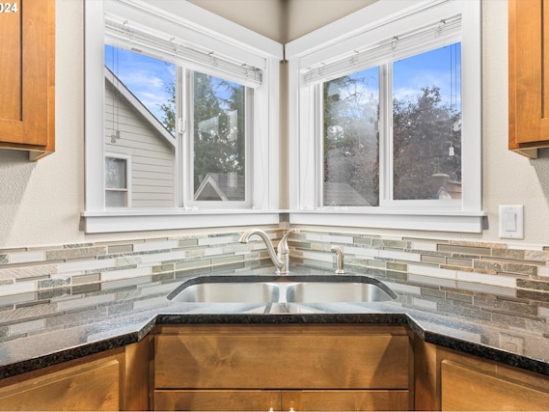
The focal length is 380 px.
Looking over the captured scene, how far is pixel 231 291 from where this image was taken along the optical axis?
169cm

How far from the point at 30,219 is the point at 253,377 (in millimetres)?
964

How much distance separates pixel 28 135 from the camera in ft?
3.72

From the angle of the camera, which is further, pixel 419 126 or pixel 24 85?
pixel 419 126

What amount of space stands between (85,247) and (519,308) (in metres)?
1.53

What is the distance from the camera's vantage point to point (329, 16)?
2019 millimetres

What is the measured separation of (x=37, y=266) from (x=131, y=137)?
68 cm

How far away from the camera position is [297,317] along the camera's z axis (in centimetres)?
110

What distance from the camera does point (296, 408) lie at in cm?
109

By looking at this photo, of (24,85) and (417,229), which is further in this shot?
(417,229)

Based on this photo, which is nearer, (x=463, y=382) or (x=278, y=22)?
(x=463, y=382)

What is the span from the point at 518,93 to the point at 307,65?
127cm

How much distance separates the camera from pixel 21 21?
1.12 meters

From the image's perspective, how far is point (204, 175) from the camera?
6.67ft

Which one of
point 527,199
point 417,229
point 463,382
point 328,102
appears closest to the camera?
point 463,382

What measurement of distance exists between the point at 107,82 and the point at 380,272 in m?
1.49

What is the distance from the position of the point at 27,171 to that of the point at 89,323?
0.66 meters

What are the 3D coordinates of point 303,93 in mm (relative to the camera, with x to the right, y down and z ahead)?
(171, -665, 2214)

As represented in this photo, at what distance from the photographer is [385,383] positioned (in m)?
1.08

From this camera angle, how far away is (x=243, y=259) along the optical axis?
2033 millimetres

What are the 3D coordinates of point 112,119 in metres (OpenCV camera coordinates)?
(-0.72, -0.38, 1.68)

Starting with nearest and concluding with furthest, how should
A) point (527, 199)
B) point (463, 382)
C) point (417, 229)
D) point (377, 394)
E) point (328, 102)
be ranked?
point (463, 382) → point (377, 394) → point (527, 199) → point (417, 229) → point (328, 102)

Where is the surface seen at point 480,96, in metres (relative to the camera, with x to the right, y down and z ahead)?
(0.80, -0.43, 1.44)
